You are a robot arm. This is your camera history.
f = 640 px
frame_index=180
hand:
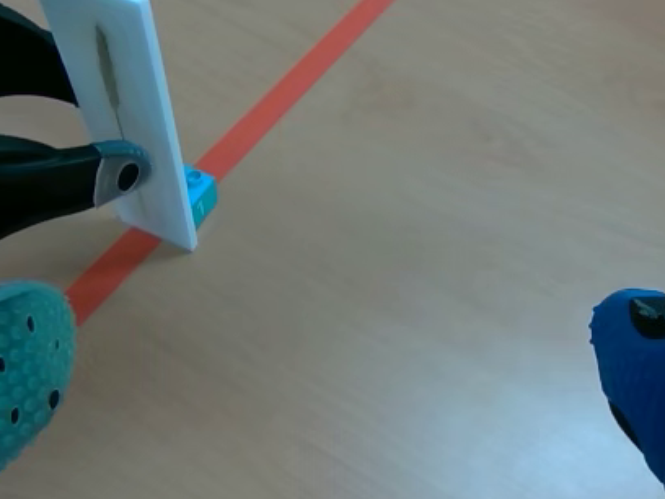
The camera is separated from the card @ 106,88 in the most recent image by 28.4 centimetres.
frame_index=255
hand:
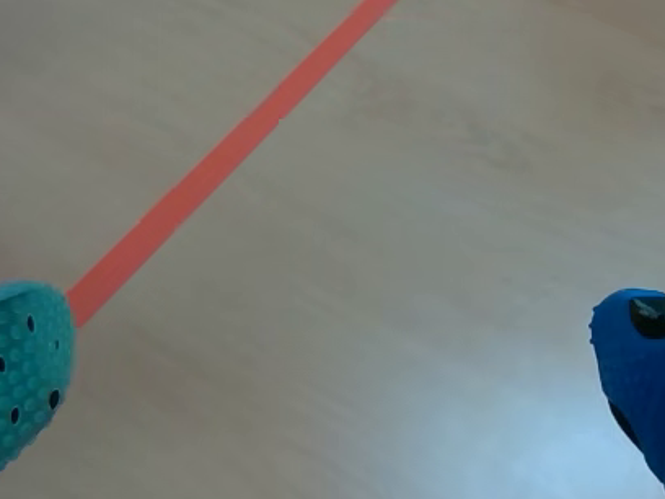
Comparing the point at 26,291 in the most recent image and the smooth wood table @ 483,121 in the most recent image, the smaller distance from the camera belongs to the point at 26,291 in the most recent image.
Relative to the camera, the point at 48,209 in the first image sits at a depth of 26.2 centimetres.
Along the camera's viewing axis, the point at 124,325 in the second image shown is 33.4 centimetres out.
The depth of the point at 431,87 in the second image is 44.5 centimetres.
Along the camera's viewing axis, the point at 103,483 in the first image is 28.7 centimetres out.
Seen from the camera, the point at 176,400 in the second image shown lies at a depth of 31.0 centimetres.
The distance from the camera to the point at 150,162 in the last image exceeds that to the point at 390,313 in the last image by 5.9 centimetres.
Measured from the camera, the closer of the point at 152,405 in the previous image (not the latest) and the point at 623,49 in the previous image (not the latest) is the point at 152,405 in the previous image (not the latest).
